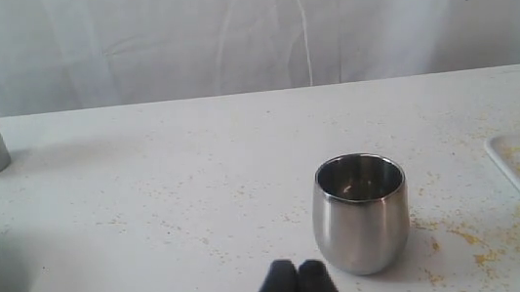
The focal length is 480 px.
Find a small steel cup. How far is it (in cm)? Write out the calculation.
Position in the image: (360, 188)
Opposite edges: (361, 154), (361, 274)
Apparent span = 274 - 154 = 120 px
Physical span: about 9.3 cm
Distance = focal length * physical span / apparent span = 480 * 9.3 / 120 = 37.2 cm
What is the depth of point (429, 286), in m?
0.355
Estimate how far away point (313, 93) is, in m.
0.713
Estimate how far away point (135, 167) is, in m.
0.550
